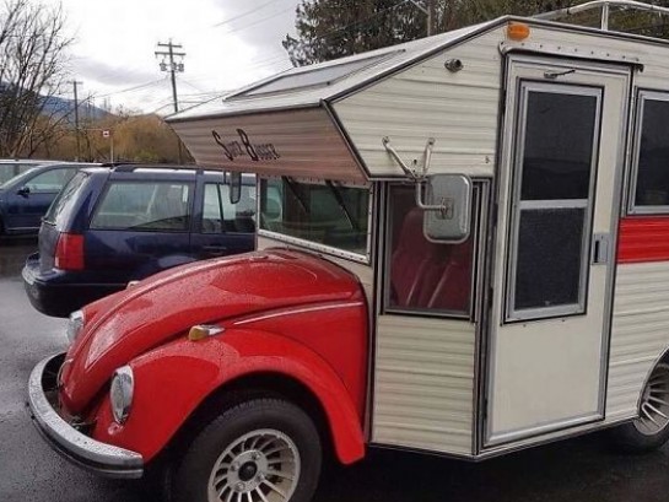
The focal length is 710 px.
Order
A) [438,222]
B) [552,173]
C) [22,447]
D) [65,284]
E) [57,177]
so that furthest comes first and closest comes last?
[57,177] > [65,284] > [22,447] > [552,173] > [438,222]

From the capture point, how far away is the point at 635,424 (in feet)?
15.4

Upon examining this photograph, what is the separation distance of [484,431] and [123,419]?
1.85 metres

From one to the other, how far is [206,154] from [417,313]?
2.10 m

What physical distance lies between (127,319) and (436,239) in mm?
1719

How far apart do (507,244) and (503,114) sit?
67cm

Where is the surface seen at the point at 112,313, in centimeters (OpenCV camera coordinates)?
(-124, 35, 403)

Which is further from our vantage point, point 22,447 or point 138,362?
point 22,447

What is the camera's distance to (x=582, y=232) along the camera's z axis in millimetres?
3973

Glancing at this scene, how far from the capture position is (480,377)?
3694mm

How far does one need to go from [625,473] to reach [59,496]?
351 centimetres

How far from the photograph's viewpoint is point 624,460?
4707 millimetres

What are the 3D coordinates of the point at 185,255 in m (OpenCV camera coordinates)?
(-1.44, 0.05, 7.00)

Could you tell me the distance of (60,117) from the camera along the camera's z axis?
31.1 m

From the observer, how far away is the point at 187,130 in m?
5.03

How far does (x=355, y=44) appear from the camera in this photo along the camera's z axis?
33.3m

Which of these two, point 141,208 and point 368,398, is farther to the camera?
point 141,208

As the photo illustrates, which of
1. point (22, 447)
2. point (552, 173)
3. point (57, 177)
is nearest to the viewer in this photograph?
point (552, 173)

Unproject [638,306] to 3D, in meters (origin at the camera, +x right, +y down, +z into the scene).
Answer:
(1.88, 0.34, 4.25)

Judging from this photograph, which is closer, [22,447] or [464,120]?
[464,120]

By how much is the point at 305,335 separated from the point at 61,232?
150 inches

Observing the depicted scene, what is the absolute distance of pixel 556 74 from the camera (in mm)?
3658

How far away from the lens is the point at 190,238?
23.2 feet
